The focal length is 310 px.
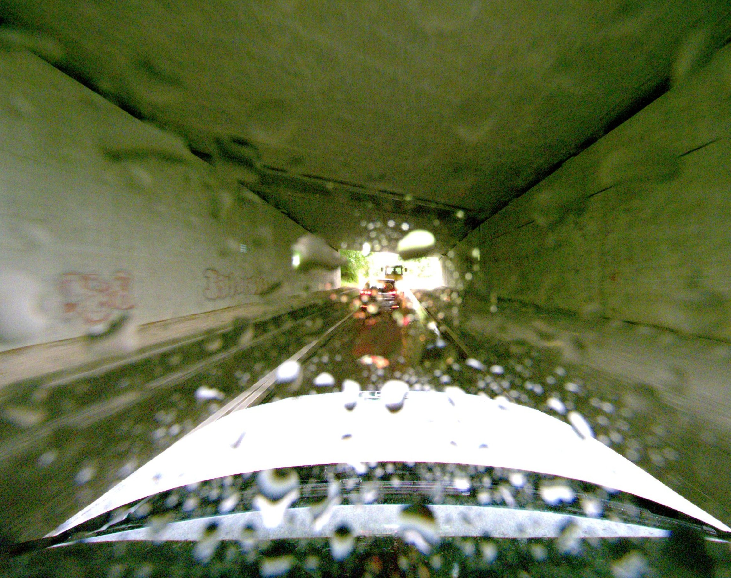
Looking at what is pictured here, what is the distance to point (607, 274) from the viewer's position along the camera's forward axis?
8.81 metres

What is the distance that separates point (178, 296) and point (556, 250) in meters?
14.2

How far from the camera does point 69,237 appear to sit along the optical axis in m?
7.52

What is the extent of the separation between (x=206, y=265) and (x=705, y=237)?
588 inches

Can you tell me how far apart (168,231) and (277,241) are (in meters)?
9.38

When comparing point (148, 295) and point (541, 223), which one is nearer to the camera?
point (148, 295)

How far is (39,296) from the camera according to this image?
6956 millimetres

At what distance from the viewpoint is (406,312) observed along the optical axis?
1322 centimetres

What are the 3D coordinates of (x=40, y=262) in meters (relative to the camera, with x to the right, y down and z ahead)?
(-7.02, -0.59, 6.95)

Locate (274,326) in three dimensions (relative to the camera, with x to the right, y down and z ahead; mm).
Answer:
(-2818, 1141, 9780)

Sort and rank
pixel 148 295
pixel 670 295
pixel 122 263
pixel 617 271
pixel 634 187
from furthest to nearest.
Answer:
1. pixel 148 295
2. pixel 122 263
3. pixel 617 271
4. pixel 634 187
5. pixel 670 295

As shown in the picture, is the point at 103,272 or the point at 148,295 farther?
the point at 148,295

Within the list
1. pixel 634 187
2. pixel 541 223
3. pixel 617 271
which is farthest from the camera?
pixel 541 223

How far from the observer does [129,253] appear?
30.1ft

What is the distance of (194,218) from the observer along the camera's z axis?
12.0 metres

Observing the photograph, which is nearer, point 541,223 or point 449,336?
point 449,336

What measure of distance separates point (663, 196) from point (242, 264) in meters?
15.7

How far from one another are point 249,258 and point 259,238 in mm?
1760

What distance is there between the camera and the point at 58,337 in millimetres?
7360

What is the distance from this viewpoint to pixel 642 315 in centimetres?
759

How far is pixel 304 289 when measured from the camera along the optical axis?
2544 cm

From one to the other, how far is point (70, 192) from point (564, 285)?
49.7 feet

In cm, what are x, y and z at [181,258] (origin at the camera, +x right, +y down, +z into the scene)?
(-656, -110, 1129)
